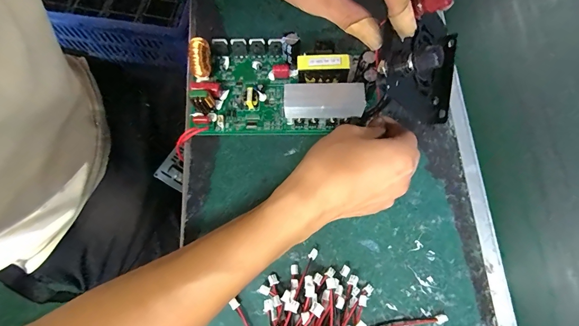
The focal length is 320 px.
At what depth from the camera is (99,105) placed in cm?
45.3

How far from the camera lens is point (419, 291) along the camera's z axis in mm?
278

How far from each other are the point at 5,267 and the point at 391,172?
0.464 metres

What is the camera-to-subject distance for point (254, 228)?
0.701ft

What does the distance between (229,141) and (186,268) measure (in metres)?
0.149

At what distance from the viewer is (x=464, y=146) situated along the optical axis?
12.48 inches

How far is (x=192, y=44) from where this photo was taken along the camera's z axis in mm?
312

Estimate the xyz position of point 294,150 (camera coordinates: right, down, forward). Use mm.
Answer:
(5, -12, 321)

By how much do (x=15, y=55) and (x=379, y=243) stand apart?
34.7 centimetres

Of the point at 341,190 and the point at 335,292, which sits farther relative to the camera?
the point at 335,292

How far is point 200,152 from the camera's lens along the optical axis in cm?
32.4

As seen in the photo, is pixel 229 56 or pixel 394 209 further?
pixel 229 56

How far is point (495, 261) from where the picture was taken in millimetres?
287

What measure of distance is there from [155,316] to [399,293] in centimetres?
19.6

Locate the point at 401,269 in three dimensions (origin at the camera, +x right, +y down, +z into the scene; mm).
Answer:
(99, 94, 284)

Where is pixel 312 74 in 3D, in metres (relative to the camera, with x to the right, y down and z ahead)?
(0.021, -0.080, 0.289)

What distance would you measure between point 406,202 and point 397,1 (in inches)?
6.83

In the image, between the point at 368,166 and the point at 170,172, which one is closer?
the point at 368,166

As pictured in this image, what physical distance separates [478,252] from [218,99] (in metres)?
0.288

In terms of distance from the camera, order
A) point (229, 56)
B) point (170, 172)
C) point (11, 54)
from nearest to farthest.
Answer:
point (11, 54), point (229, 56), point (170, 172)

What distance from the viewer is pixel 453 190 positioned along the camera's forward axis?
0.303m

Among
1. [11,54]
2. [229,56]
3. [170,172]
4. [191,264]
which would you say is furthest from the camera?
[170,172]

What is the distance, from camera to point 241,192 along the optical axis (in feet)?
1.031
